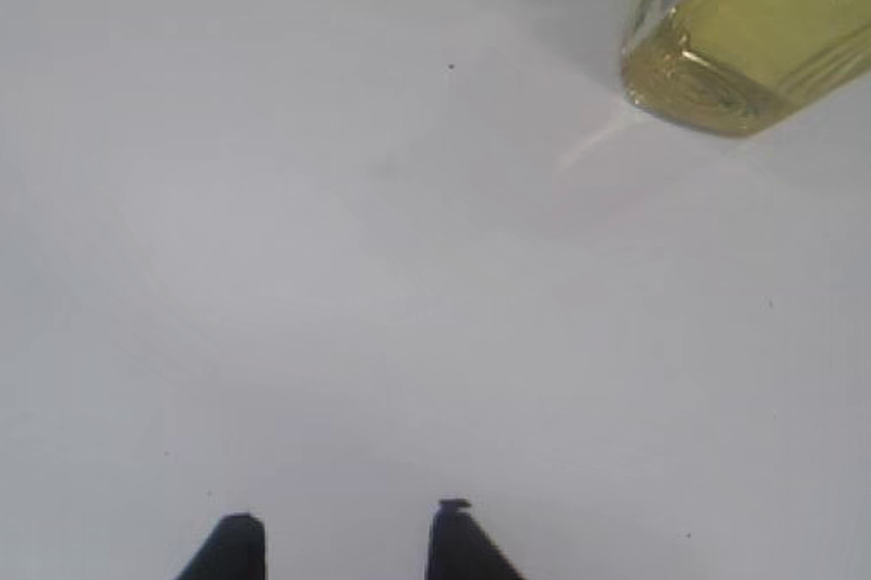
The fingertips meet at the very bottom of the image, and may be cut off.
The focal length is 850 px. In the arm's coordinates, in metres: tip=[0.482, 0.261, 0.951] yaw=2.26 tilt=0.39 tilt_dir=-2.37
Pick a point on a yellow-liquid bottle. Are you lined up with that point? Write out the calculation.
Yellow-liquid bottle: at (733, 45)
Spot straight below the gripper: (356, 447)
Error right in the picture: about 0.111 m
Error up in the picture: about 0.126 m
Picture right, in the arm's axes = (cos(yaw), sin(yaw)) = (cos(2.26), sin(2.26)) = (-0.636, 0.772)
Picture up, in the arm's axes = (-sin(yaw), cos(yaw)) = (-0.772, -0.636)
Move = error right * picture right + error up * picture up = 0.111 * (-0.636, 0.772) + 0.126 * (-0.772, -0.636) = (-0.168, 0.006) m
New position = tip + move = (0.482, 0.261) + (-0.168, 0.006) = (0.314, 0.267) m
Length of the move = sqrt((-0.168)^2 + 0.006^2) = 0.168 m
Lined up (within 0.02 m)? 0.168 >= 0.02, so no
